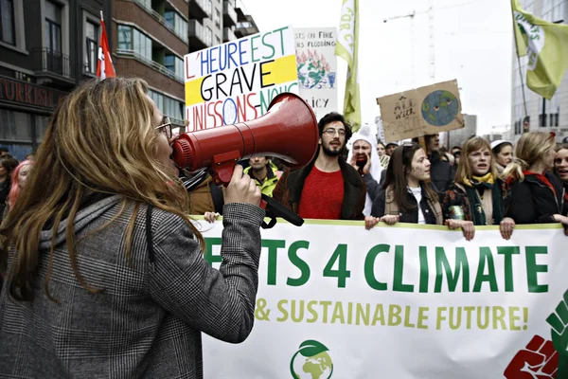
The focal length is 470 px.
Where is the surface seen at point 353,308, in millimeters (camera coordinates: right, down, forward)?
(382, 653, 2596)

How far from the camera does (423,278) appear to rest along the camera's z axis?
8.66 feet

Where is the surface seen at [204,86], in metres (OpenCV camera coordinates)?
(-0.83, -1.06, 4.88)

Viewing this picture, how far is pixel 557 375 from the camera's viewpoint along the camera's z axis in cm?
248

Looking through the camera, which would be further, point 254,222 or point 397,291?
point 397,291

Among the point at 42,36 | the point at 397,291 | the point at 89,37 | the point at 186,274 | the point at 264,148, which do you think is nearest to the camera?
the point at 186,274

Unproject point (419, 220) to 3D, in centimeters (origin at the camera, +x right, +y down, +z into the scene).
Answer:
(94, 21, 326)

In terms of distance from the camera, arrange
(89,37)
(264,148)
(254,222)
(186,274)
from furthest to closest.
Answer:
(89,37)
(264,148)
(254,222)
(186,274)

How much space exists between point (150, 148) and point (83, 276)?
0.31 m

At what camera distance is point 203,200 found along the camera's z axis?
333cm

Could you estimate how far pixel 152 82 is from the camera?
2255 centimetres

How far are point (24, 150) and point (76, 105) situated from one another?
13.5 m

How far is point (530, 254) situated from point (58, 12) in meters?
15.9

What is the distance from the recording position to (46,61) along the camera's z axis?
1351cm

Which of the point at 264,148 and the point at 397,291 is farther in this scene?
the point at 397,291

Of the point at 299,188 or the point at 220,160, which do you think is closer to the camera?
the point at 220,160

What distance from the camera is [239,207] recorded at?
3.94ft

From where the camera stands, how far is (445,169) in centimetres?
527

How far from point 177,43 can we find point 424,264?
26.4m

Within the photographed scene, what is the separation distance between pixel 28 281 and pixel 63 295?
0.10m

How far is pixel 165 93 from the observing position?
24391 mm

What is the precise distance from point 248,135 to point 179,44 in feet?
90.2

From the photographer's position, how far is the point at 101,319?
100 cm
